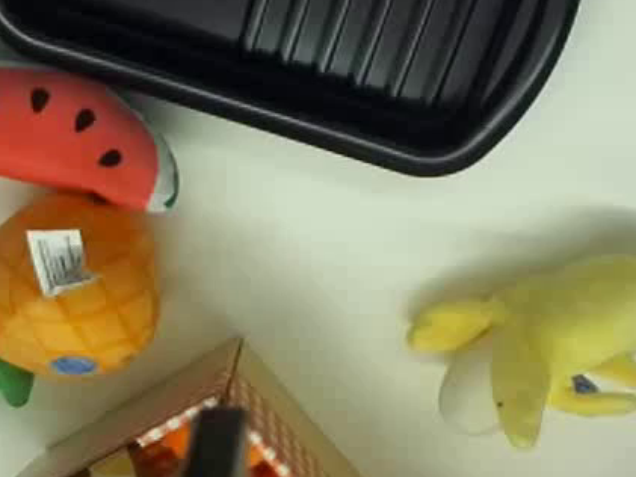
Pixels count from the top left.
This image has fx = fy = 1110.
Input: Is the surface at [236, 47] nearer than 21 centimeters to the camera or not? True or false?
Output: false
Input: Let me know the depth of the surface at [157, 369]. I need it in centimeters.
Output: It's about 58.7 centimeters away.
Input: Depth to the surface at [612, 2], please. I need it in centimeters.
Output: Roughly 49.0 centimeters.
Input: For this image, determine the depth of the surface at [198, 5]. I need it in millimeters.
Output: That's 500 millimeters.
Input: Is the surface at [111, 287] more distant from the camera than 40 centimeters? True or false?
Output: true
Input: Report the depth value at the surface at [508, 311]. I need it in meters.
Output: The camera is 0.527 meters from the surface at [508, 311].
